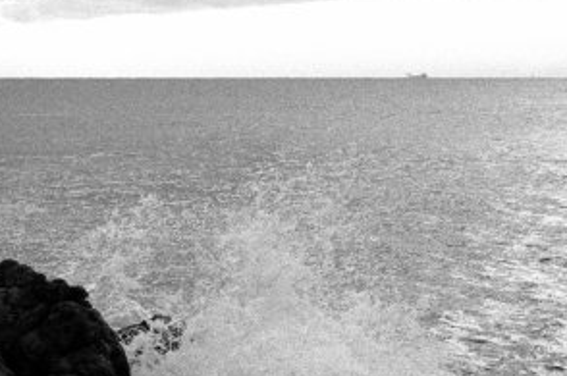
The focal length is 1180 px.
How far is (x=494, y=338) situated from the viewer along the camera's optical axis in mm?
29695

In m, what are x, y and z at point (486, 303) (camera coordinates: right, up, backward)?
(5.91, -3.36, -33.98)

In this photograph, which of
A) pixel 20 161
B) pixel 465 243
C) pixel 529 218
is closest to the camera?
pixel 465 243

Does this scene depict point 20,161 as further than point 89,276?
Yes

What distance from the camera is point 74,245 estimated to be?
140ft

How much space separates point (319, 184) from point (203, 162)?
1576 centimetres

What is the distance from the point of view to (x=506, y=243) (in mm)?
45069

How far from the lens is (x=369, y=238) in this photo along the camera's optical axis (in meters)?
45.3

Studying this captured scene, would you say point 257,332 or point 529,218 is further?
point 529,218

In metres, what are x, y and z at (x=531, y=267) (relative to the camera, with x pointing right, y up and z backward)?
(8.54, -2.71, -40.18)

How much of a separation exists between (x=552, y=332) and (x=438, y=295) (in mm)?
5110

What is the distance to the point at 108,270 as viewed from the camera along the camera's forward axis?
37667 millimetres

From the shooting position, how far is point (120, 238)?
46163mm

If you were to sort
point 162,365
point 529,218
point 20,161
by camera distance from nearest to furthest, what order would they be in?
point 162,365, point 529,218, point 20,161

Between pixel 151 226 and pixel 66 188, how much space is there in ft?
50.6

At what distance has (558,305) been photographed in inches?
1335

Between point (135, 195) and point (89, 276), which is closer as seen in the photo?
point (89, 276)

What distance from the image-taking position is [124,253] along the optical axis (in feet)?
138

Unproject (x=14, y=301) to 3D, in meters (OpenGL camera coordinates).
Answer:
(-3.61, -1.55, -16.46)

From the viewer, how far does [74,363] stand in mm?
15772

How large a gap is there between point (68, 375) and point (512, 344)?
52.8 ft

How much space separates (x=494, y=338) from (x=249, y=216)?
21.5 m

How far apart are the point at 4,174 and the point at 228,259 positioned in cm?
3699
